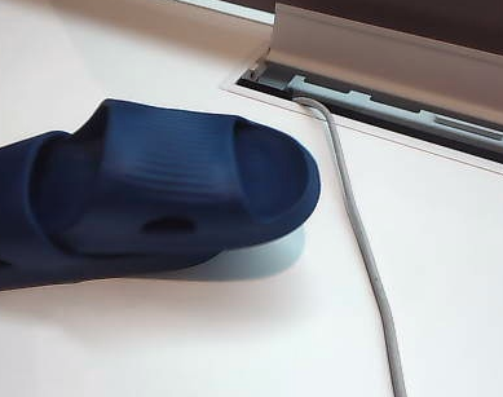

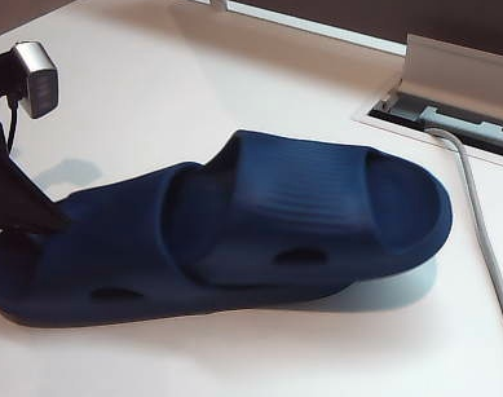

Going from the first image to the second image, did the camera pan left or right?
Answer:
Left.
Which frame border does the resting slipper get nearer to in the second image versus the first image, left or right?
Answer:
Right.
